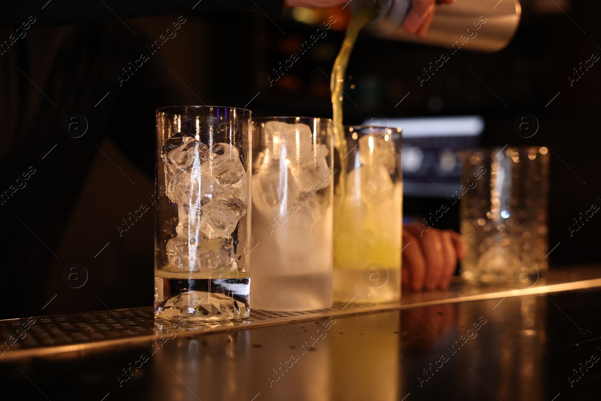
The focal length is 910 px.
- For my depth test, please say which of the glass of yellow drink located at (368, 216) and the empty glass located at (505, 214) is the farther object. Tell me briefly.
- The empty glass is further.
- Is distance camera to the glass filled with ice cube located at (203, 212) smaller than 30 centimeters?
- No
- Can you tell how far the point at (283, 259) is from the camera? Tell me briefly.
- 66.1 centimeters from the camera.
